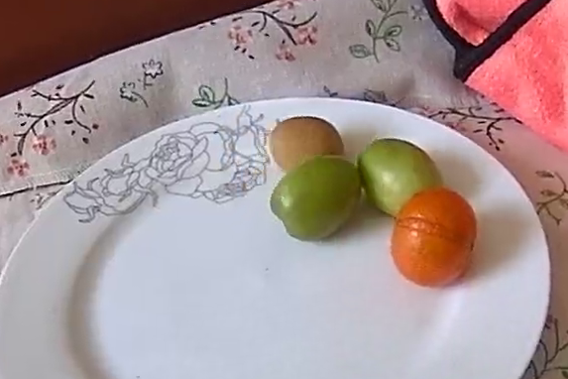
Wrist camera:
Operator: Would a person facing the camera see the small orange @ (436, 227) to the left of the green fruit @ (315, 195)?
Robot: yes
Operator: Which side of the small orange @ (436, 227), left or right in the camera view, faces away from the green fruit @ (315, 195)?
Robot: right
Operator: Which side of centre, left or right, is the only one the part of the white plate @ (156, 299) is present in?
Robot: left
